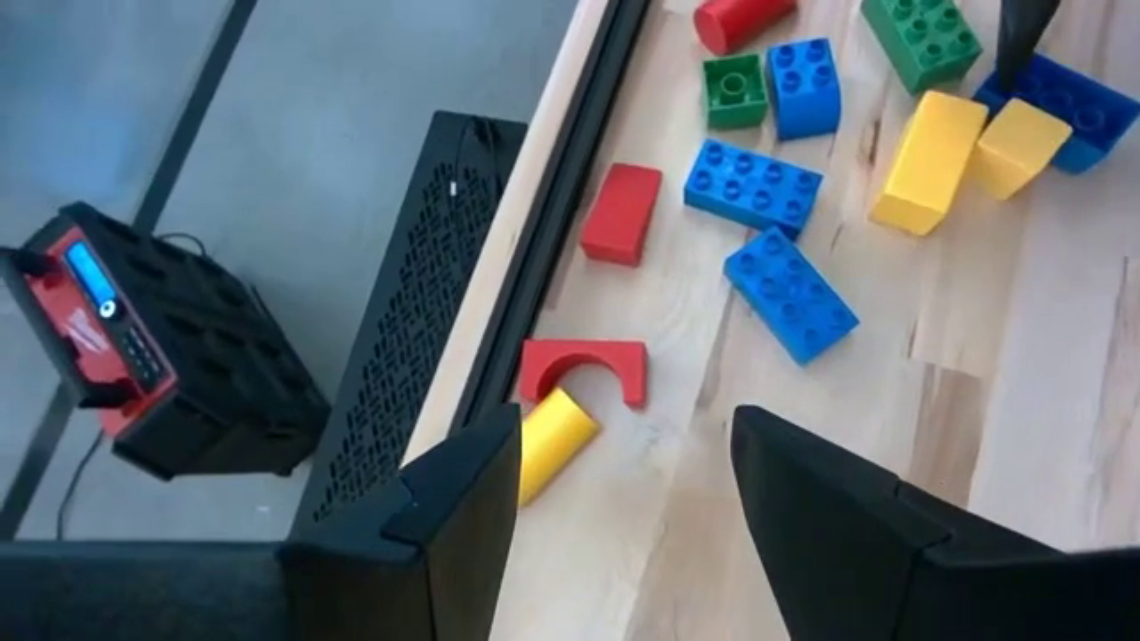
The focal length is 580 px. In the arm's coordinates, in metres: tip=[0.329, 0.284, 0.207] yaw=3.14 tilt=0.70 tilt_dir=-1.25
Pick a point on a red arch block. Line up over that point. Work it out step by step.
Red arch block: at (585, 349)
Spot straight below the gripper: (697, 479)
Offset right in the image ≈ -0.047 m
Offset up in the image ≈ 0.061 m
Image right, in the arm's axes = (cos(yaw), sin(yaw)) = (cos(3.14), sin(3.14)) = (-1.000, 0.002)
Image up, in the arm's axes = (-sin(yaw), cos(yaw)) = (-0.002, -1.000)
Move = offset right × image right + offset up × image up = -0.047 × (-1.000, 0.002) + 0.061 × (-0.002, -1.000) = (0.047, -0.061) m
Goal = tip + move = (0.329, 0.284) + (0.047, -0.061) = (0.376, 0.223) m
Length of the move = √(0.047² + (-0.061)²) = 0.077 m
Already lined up (within 0.02 m)? 0.077 ≥ 0.02, so no
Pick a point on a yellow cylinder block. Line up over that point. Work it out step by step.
Yellow cylinder block: at (556, 442)
Spot straight below the gripper: (697, 479)
Offset right in the image ≈ -0.063 m
Offset up in the image ≈ 0.017 m
Image right, in the arm's axes = (cos(yaw), sin(yaw)) = (cos(3.14), sin(3.14)) = (-1.000, 0.002)
Image up, in the arm's axes = (-sin(yaw), cos(yaw)) = (-0.002, -1.000)
Move = offset right × image right + offset up × image up = -0.063 × (-1.000, 0.002) + 0.017 × (-0.002, -1.000) = (0.063, -0.017) m
Goal = tip + move = (0.329, 0.284) + (0.063, -0.017) = (0.392, 0.267) m
Length of the move = √(0.063² + (-0.017)²) = 0.065 m
Already lined up (within 0.02 m)? 0.065 ≥ 0.02, so no
